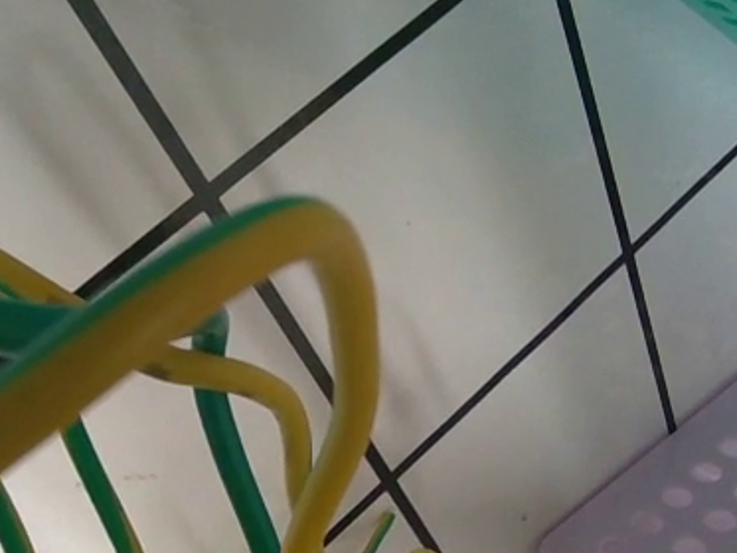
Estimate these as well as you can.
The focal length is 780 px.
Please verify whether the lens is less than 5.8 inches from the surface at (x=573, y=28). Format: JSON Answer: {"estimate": false}
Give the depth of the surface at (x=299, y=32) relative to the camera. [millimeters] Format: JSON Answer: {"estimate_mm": 159}
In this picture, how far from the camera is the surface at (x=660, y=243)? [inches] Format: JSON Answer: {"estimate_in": 10.0}
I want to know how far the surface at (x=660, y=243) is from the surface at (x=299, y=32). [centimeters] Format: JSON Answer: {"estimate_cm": 14.5}
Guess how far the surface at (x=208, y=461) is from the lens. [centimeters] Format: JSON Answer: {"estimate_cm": 17.5}
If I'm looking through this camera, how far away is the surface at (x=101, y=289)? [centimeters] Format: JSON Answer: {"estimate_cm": 14.8}
